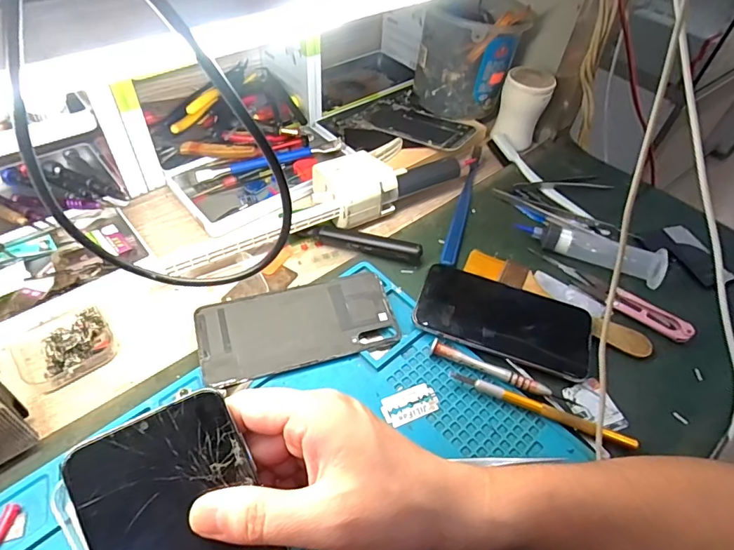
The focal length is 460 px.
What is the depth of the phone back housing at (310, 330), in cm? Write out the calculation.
Opposite edges: (197, 350), (391, 308)
Actual span across the line of sight: about 15.7 cm
Apparent span = sqrt((391 - 197)^2 + (350 - 308)^2) = 198 px
Depth = focal length * actual span / apparent span = 460 * 15.7 / 198 = 36.5 cm
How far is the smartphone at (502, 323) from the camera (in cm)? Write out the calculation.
Opposite edges: (420, 291), (591, 350)
Actual span across the line of sight: about 15.1 cm
Apparent span = sqrt((591 - 420)^2 + (350 - 291)^2) = 181 px
Depth = focal length * actual span / apparent span = 460 * 15.1 / 181 = 38.4 cm
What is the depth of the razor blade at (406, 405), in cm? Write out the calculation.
Opposite edges: (383, 415), (435, 394)
Actual span across the line of sight: about 4.2 cm
Apparent span = sqrt((435 - 383)^2 + (415 - 394)^2) = 56 px
Depth = focal length * actual span / apparent span = 460 * 4.2 / 56 = 34.5 cm
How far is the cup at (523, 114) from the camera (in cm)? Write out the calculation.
Opposite edges: (546, 71), (514, 149)
Actual span across the line of sight: about 10.0 cm
Apparent span = sqrt((546 - 514)^2 + (149 - 71)^2) = 84 px
Depth = focal length * actual span / apparent span = 460 * 10.0 / 84 = 54.8 cm
